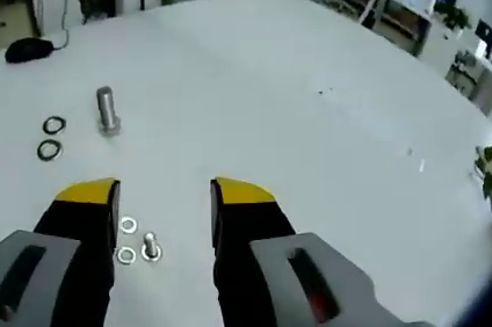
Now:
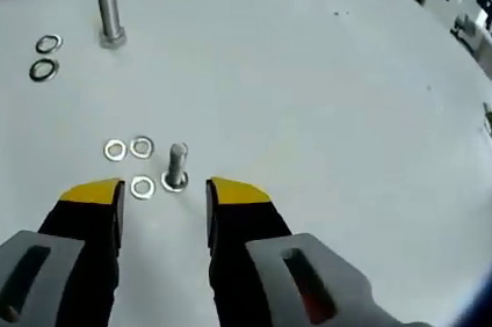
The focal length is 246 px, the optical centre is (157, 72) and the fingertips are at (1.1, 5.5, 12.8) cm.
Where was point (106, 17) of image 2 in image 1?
[103, 112]
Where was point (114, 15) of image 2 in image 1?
[110, 112]
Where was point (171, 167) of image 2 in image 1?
[147, 245]
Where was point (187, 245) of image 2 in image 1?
[174, 294]
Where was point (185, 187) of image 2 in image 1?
[160, 258]
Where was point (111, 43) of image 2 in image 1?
[108, 132]
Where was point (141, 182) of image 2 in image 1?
[126, 251]
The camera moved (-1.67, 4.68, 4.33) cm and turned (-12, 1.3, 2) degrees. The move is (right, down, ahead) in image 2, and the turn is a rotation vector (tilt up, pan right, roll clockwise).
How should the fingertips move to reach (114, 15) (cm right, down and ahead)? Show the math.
Match in image 1: (110, 112)
Lens distortion: small
Without the rotation = (110, 112) rotated by (12, -1.3, -2) degrees = (105, 62)
Parallax in y = 62 - 15 = 47 px
Pixels from centre = 62 - 72 = -10 px
Depth = (focal length * move down - pixels from centre * move ahead) / parallax = (246 * 4.68 - (-10) * 4.33) / 47 = (1151.28 - (-43.3)) / 47 = 1194.58 / 47 = 25.4 cm
Right of the camera ~ -4.6 cm
Down from the camera ~ -6.0 cm
Offset = (right, down, depth) - fingertips = (-4.6, -6.0, 25.4) - (1.1, 5.5, 12.8) = (-5.7, -11.5, 12.6) cm
Is that point where the fingertips would close? no
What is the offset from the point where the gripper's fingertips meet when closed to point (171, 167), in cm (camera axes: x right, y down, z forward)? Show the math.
Match in image 1: (147, 245)
Lens distortion: large, but it has little effect on this depth
Without the rotation = (147, 245) rotated by (12, -1.3, -2) degrees = (147, 177)
Parallax in x = 147 - 171 = -24 px
Pixels from centre = 147 - 157 = -10 px
Depth = (focal length * move right - pixels from centre * move ahead) / parallax = (246 * (-1.67) - (-10) * 4.33) / (-24) = (-410.82 - (-43.3)) / (-24) = -367.52 / (-24) = 15.3 cm
Right of the camera ~ 0.9 cm
Down from the camera ~ 6.3 cm
Offset = (right, down, depth) - fingertips = (0.9, 6.3, 15.3) - (1.1, 5.5, 12.8) = (-0.2, 0.8, 2.5) cm
Is that point where the fingertips would close? no
